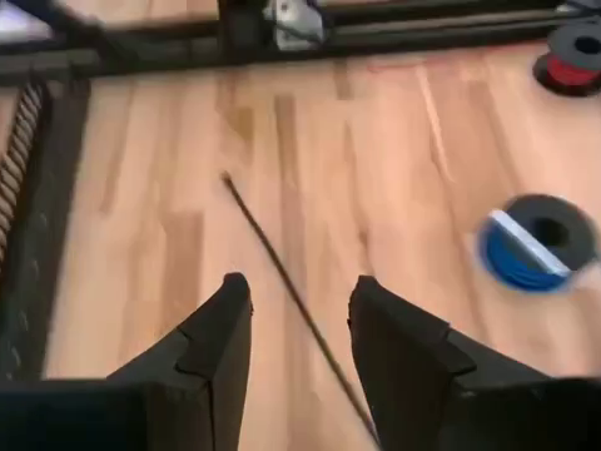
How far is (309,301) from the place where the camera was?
32.4cm

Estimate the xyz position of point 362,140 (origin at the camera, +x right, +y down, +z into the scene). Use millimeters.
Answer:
(60, -83, 405)

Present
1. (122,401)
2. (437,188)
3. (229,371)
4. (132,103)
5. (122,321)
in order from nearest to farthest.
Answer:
(122,401) < (229,371) < (122,321) < (437,188) < (132,103)

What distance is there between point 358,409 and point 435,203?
18.6cm

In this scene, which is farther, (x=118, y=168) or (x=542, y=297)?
(x=118, y=168)

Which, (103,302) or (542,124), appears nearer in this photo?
(103,302)

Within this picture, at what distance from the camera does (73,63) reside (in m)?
0.445

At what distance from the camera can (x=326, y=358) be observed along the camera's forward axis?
30.2 cm

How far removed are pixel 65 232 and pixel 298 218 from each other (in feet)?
0.711

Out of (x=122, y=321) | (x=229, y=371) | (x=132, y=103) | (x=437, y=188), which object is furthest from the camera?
(x=132, y=103)

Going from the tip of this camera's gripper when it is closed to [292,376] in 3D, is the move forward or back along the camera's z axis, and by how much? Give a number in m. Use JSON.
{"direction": "forward", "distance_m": 0.186}

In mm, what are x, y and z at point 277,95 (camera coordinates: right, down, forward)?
(-26, -141, 438)

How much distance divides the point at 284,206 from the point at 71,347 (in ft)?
0.698

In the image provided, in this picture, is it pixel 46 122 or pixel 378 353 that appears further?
pixel 46 122

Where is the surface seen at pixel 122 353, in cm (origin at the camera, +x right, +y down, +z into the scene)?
(-14.0, 10.0, 30.3)

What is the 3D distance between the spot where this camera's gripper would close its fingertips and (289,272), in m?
0.228

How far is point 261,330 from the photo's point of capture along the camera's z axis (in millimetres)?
313

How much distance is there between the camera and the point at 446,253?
343 millimetres

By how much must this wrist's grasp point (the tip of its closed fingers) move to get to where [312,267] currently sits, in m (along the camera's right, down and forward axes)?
(0.009, 0.016, 0.229)

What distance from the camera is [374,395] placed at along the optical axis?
0.087 m

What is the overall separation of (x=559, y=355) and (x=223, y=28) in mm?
416

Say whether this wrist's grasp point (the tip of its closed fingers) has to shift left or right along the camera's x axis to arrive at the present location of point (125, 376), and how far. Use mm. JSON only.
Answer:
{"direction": "left", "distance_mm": 25}

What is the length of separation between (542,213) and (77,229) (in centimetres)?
39.2

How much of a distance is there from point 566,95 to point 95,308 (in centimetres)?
48.9

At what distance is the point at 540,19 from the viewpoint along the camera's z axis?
454 millimetres

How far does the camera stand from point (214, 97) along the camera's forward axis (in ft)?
1.441

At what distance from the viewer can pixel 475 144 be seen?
0.399 metres
